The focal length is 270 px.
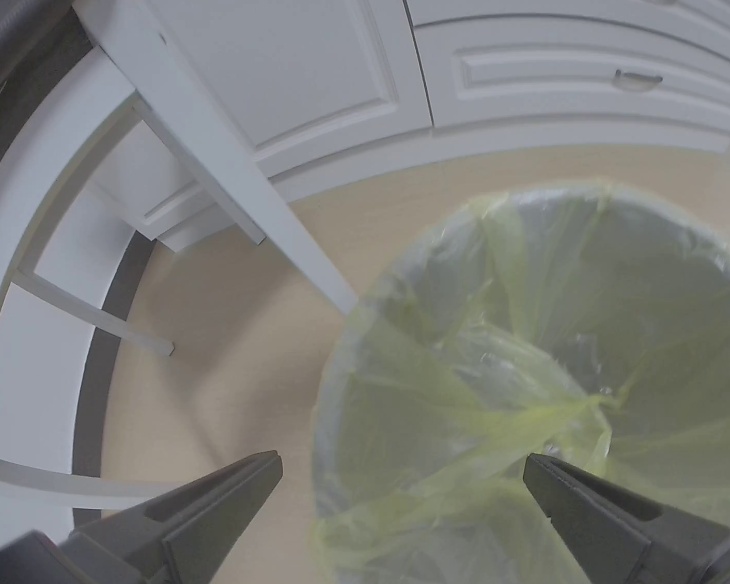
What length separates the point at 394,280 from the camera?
0.369 ft

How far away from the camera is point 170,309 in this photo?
24.61 inches

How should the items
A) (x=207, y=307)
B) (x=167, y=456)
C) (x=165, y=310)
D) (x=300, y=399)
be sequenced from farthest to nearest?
(x=165, y=310), (x=207, y=307), (x=167, y=456), (x=300, y=399)

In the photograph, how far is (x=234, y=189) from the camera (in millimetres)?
164

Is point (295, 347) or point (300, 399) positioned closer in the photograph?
point (300, 399)

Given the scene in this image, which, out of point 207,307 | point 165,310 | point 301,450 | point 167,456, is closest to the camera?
point 301,450

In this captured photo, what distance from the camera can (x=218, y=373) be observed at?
0.45m

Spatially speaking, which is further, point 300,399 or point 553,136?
point 553,136

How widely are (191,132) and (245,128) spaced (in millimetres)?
410

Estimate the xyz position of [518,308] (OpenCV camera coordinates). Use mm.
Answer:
(92, 8, 145)

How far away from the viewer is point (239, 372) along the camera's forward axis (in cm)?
43.3

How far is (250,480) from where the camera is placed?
0.228 feet

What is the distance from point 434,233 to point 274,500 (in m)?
0.40

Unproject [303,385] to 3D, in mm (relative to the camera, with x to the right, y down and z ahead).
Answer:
(-93, 134, 374)

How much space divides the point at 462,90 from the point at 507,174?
0.17 m

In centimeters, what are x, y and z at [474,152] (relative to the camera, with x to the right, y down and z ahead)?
(21.2, -28.9, 49.1)

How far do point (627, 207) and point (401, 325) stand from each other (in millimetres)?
127

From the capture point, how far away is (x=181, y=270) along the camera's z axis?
69.7 cm

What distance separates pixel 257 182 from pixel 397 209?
13.89 inches

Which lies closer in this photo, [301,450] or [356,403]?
[356,403]

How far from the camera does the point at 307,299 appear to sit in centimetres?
45.2

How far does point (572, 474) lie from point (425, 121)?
20.97 inches

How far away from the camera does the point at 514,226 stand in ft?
0.38
